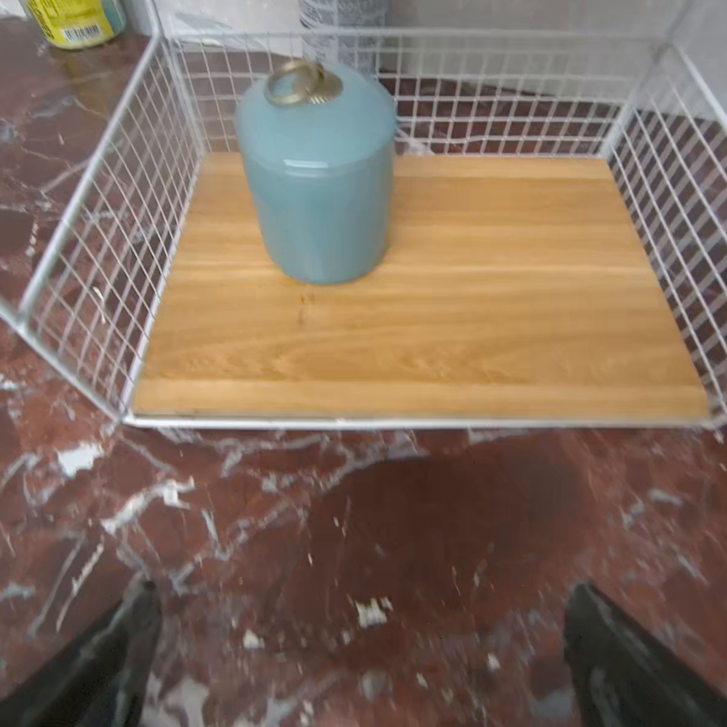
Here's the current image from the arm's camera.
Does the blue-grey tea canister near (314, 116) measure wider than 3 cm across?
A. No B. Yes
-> B. Yes
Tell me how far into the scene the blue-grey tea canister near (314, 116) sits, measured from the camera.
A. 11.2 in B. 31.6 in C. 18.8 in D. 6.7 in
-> D. 6.7 in
